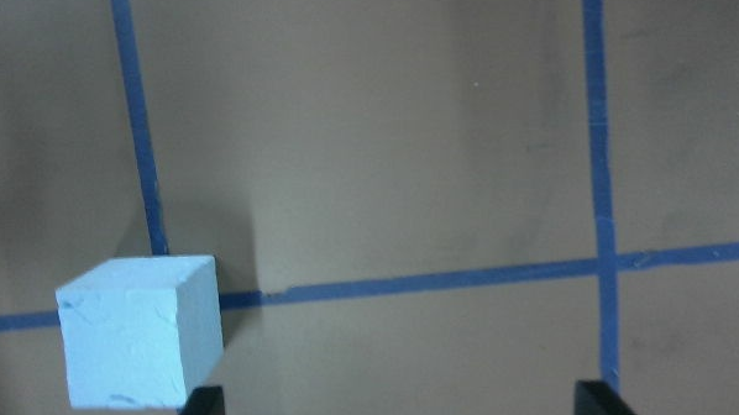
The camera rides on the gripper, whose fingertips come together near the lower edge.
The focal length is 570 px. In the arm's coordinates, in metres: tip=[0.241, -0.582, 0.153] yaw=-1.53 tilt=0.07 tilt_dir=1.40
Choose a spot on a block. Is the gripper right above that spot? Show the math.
Block: pixel (141, 325)
Spot straight below the gripper: (395, 265)
Offset right in the image ≈ -0.118 m
Offset up in the image ≈ -0.013 m
Image right, in the arm's axes = (cos(yaw), sin(yaw)) = (cos(-1.53), sin(-1.53)) = (0.041, -0.999)
Image up, in the arm's axes = (-sin(yaw), cos(yaw)) = (0.999, 0.041)
Move = offset right × image right + offset up × image up = -0.118 × (0.041, -0.999) + (-0.013) × (0.999, 0.041) = (-0.018, 0.117) m
New position = tip + move = (0.241, -0.582) + (-0.018, 0.117) = (0.223, -0.465) m
Length of the move = √((-0.018)² + 0.117²) = 0.118 m
Lined up (within 0.02 m)? 0.118 ≥ 0.02, so no
